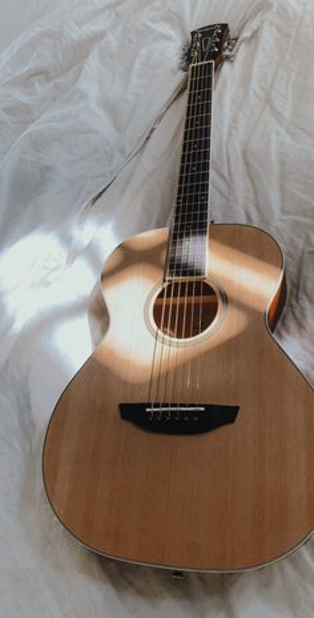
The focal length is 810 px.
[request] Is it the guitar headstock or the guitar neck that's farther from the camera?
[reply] The guitar headstock.
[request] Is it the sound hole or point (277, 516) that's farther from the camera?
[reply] The sound hole.
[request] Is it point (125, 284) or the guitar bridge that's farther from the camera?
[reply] Point (125, 284).
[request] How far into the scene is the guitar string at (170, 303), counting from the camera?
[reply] 1.23 m.
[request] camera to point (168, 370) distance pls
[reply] 1.13 m.
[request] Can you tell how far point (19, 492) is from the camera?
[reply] 1.12 m.
